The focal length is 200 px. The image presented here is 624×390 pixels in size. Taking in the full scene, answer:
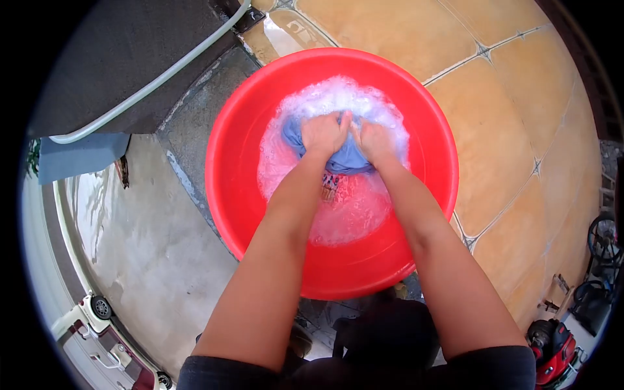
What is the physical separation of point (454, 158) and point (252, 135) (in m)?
0.422

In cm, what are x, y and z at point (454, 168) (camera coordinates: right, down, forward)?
(25.5, -6.6, 33.2)

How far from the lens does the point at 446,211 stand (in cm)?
35.3

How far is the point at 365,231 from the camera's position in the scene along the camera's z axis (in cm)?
49.4

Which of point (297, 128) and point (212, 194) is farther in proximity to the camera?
point (297, 128)

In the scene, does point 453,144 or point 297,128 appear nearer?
point 453,144

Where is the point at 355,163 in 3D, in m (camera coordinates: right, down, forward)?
(0.065, -0.084, 0.427)

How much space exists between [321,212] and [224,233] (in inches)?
9.35

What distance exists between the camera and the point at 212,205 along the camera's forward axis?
1.070ft

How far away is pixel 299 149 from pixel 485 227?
0.627 m

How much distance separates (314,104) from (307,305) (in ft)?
1.858

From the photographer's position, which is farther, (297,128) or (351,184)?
(351,184)

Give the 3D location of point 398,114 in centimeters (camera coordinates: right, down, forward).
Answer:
(16.3, -19.5, 39.4)

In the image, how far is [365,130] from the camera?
0.406 meters

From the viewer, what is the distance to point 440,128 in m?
0.327

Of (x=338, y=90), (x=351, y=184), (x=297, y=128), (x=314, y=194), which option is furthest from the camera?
(x=351, y=184)

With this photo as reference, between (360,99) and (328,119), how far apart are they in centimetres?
8.6

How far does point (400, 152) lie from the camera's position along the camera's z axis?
0.451 metres

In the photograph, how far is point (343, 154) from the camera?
418 mm

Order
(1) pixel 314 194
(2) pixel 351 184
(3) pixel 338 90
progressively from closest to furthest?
(1) pixel 314 194, (3) pixel 338 90, (2) pixel 351 184

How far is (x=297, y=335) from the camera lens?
579 millimetres

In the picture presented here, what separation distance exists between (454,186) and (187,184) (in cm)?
69.3

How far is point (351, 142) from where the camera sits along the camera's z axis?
414 millimetres
